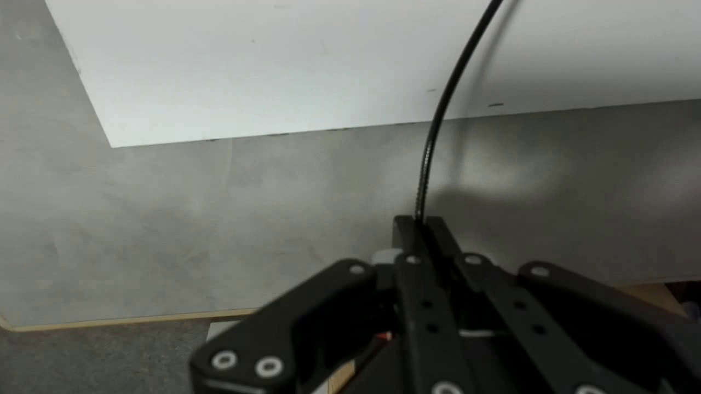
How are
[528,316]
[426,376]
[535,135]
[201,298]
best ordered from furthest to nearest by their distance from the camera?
[201,298] > [535,135] > [528,316] > [426,376]

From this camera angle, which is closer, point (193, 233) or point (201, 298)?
point (193, 233)

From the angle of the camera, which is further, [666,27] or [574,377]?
[666,27]

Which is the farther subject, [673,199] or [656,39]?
[673,199]

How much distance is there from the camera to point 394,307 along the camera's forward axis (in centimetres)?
11.8

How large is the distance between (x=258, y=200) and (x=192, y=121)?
2.33 inches

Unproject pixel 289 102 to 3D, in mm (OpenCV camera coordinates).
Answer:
(-31, -49, 201)

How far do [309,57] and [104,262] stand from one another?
7.48 inches

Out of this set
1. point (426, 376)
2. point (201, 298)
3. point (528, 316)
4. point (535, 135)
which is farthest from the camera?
point (201, 298)

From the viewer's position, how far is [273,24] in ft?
0.590

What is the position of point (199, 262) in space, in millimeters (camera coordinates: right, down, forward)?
(-100, 42, 266)

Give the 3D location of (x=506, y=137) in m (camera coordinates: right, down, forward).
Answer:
(0.087, -0.034, 0.224)

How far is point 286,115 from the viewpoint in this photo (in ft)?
0.674

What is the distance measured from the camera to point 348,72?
194 millimetres

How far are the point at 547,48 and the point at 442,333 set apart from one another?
0.165 m

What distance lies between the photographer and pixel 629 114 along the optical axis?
0.220 m

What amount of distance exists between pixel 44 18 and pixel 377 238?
0.668ft

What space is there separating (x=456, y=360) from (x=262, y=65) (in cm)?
16.0

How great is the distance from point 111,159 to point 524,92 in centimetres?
22.0

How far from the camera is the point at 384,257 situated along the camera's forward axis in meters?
0.139

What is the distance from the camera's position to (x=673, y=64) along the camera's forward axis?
20.3cm

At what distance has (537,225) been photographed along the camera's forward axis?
266 millimetres

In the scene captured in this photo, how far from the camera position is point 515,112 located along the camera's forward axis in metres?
0.213
